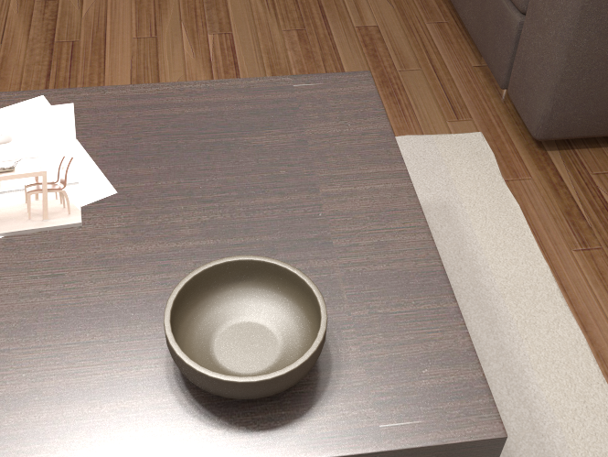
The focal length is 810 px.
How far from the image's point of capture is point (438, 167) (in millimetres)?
2310

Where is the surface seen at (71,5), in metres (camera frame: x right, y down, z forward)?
(-0.83, -0.80, 2.90)

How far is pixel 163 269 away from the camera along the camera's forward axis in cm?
125

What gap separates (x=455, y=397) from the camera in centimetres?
110

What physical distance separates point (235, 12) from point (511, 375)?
1.71 meters

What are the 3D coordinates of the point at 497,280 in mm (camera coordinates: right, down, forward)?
(479, 129, 2012)

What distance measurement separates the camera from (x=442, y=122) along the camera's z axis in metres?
2.48

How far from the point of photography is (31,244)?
1.27m

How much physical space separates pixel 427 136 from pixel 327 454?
153 centimetres

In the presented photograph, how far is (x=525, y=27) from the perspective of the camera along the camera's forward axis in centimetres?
231

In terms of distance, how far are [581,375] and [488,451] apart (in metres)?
0.82

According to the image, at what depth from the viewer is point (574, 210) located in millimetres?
2216

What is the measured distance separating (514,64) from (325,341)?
1.52 meters

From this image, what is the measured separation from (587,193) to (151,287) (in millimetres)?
1473

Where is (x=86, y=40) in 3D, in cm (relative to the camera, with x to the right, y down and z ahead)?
(-74, -63, 273)

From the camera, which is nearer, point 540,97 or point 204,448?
point 204,448

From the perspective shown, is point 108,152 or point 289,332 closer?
point 289,332

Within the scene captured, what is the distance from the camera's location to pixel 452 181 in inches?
89.4

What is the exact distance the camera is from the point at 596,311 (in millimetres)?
1958

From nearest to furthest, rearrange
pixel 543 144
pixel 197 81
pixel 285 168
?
pixel 285 168 → pixel 197 81 → pixel 543 144

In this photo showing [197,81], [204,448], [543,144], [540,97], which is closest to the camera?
[204,448]

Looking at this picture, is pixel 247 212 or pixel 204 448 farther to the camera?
pixel 247 212

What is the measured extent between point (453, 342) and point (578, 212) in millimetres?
1192
